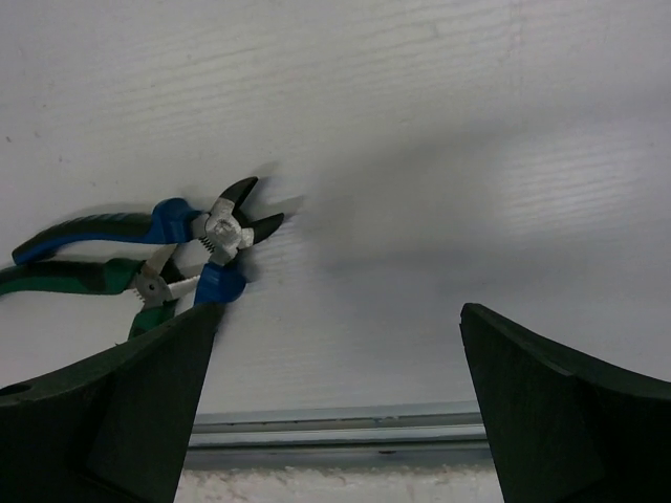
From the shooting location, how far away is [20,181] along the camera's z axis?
0.216 m

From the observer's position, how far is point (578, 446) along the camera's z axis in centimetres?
7.8

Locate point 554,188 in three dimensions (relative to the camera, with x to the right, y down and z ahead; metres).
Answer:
(0.087, -0.027, 0.167)

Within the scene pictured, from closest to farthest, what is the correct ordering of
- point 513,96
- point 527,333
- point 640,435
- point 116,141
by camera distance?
point 640,435 → point 527,333 → point 513,96 → point 116,141

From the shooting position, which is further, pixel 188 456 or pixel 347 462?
pixel 188 456

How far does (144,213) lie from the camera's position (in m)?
0.205

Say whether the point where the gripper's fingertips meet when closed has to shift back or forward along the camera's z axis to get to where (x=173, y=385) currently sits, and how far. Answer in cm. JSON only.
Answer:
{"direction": "back", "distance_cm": 3.3}

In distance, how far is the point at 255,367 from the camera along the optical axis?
0.225 meters

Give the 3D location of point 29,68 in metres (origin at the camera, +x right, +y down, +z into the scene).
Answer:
(-0.148, -0.089, 0.194)

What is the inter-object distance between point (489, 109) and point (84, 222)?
0.636ft

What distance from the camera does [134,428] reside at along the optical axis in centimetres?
9.4

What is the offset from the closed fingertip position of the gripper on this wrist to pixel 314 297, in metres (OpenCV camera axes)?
(-0.011, -0.002, 0.055)

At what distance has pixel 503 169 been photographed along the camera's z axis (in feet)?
0.552

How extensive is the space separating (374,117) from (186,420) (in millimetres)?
132

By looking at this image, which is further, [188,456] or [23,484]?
[188,456]

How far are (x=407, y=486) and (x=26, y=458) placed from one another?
0.207m

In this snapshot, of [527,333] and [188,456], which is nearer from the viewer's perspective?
[527,333]

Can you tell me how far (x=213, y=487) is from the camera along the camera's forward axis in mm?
256

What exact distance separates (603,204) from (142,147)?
206 mm

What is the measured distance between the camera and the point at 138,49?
0.182 m

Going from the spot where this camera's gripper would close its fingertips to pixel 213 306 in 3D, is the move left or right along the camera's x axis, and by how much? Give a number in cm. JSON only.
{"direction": "left", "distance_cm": 6.1}

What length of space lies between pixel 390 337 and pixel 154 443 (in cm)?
12.3

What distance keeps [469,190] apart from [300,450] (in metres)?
0.177

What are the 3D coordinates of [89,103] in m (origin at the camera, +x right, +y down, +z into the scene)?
(-0.119, -0.072, 0.194)

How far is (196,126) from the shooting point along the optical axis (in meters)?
0.188

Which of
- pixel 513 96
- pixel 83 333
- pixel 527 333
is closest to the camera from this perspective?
pixel 527 333

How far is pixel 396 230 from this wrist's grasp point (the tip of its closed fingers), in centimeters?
5.7
